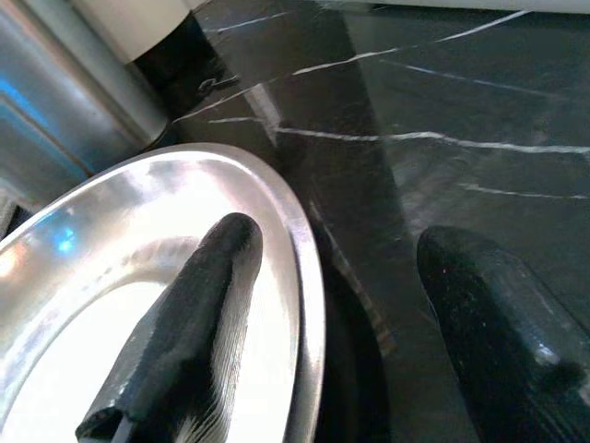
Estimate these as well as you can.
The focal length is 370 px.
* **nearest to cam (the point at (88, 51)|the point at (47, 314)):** The point at (47, 314).
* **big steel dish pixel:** (138, 304)
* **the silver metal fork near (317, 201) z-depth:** Not found.
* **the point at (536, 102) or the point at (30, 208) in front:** The point at (536, 102).
